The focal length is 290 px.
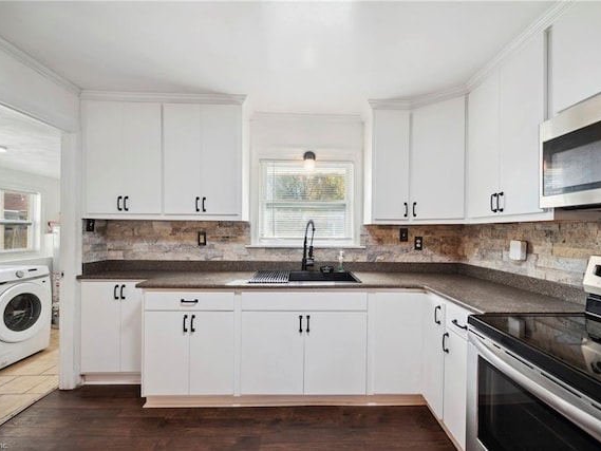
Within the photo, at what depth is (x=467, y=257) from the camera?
249cm

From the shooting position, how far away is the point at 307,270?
256 cm

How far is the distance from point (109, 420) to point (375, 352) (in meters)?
1.87

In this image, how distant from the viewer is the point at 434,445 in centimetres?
170

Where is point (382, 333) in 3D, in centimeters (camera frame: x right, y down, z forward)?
(60, 78, 203)

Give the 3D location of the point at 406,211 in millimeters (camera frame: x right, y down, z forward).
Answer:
(876, -113, 2325)

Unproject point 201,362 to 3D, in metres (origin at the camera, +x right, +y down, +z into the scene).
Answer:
(-0.70, 0.98, 2.05)

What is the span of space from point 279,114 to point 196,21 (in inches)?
48.4

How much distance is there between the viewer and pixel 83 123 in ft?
7.74

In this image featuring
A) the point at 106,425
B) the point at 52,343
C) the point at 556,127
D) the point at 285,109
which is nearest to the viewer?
the point at 556,127

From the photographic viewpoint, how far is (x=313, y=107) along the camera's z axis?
2.51m

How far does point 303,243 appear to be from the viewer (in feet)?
8.79

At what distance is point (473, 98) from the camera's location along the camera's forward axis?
2012 millimetres

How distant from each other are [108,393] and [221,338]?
1.08 m

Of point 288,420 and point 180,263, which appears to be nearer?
point 288,420

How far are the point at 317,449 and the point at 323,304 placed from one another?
0.84 meters

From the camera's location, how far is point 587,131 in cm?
111

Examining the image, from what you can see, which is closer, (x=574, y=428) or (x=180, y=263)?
(x=574, y=428)

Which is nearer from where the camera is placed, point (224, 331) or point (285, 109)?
point (224, 331)

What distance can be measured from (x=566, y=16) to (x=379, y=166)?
1297 millimetres

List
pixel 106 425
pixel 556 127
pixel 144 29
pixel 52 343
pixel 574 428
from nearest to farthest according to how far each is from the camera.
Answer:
pixel 574 428 < pixel 556 127 < pixel 144 29 < pixel 106 425 < pixel 52 343

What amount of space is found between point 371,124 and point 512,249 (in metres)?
1.42

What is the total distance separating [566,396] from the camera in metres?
0.82
